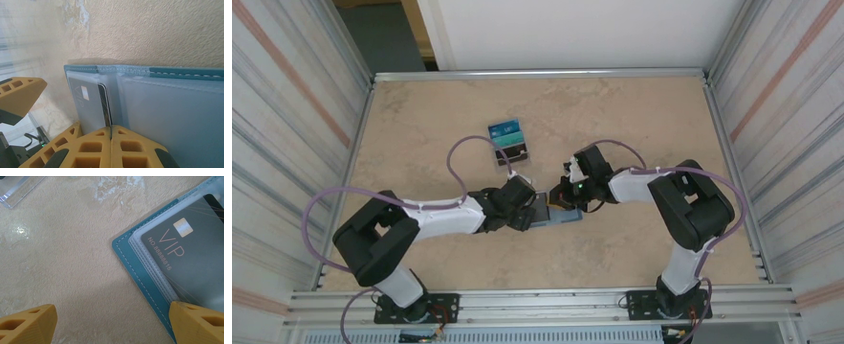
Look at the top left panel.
Operator: Is the gripper's aim off the grey VIP card located at column 85, row 105 by no more than 5 centimetres?
[a] No
[b] Yes
Robot: b
Operator: Is the open card holder located at column 181, row 72 positioned less than 2.4 centimetres from the arm's fingertips?
[a] No
[b] Yes
Robot: a
Operator: if the hand moves 5 centimetres straight ahead, does it still fall short of the grey VIP card located at column 85, row 105
[a] Yes
[b] No
Robot: b
